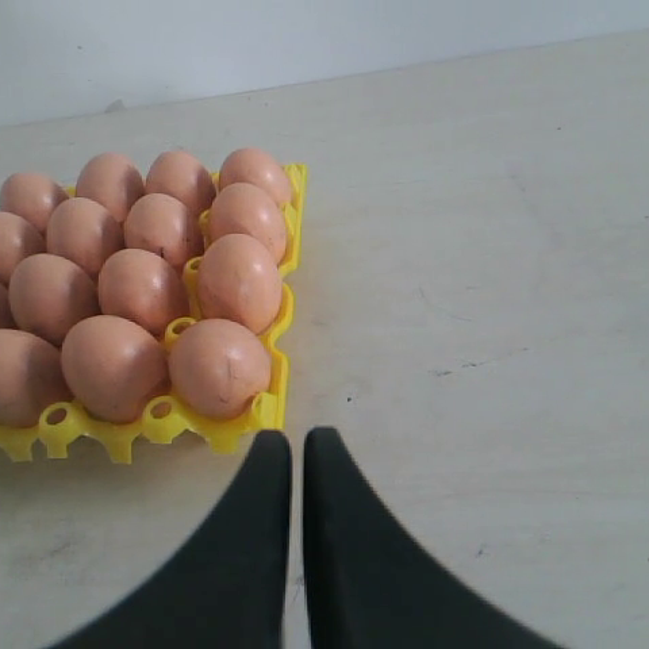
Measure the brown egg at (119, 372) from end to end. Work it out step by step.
Real size ~ 4.6 cm
Edges: (77, 325), (146, 402)
Size in pixels = sqrt((146 - 77)**2 + (402 - 325)**2) = 103 px
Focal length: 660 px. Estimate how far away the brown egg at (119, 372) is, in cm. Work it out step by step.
Distance from the camera = focal length * real size / size in pixels = 660 * 4.6 / 103 = 29.5 cm
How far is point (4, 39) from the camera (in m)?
0.616
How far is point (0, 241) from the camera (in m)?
0.361
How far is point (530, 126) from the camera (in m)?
0.513
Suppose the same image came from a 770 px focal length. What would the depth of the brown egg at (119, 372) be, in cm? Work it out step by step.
Distance from the camera = focal length * real size / size in pixels = 770 * 4.6 / 103 = 34.4 cm
